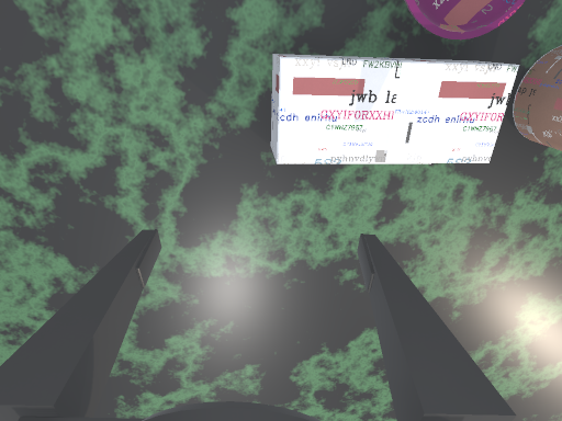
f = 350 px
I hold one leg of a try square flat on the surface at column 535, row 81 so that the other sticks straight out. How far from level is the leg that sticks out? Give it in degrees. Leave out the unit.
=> 0
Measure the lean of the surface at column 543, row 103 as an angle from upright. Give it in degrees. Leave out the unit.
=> 0
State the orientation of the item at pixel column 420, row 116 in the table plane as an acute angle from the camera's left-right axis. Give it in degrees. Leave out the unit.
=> 2
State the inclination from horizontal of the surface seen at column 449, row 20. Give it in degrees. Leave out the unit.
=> 43
